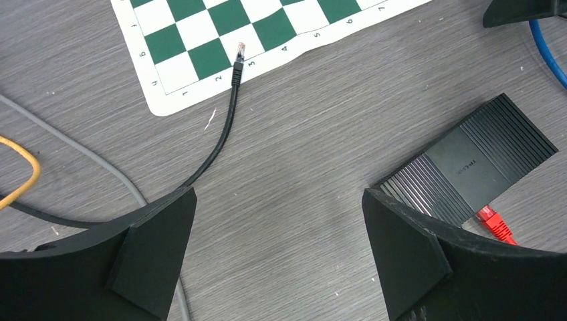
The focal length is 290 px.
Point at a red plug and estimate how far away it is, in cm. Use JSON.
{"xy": [489, 217], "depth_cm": 24.2}
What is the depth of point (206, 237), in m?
0.268
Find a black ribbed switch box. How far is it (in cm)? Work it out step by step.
Location: (495, 146)
Edge pixels: (441, 136), (490, 201)
Size in pixels = sqrt((490 - 441)^2 + (201 - 136)^2) = 81 px
True size ≈ 6.6 cm
Depth = focal length * true size / size in pixels = 290 * 6.6 / 81 = 23.6 cm
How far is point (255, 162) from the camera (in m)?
0.278
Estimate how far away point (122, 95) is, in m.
0.299
